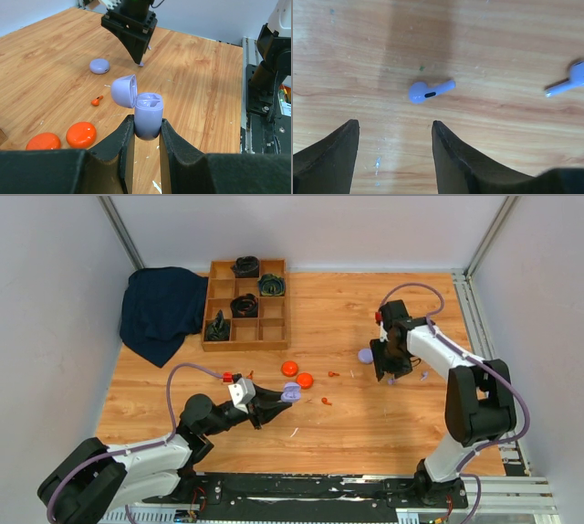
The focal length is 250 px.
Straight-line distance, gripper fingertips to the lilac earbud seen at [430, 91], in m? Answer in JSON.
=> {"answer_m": 0.040}
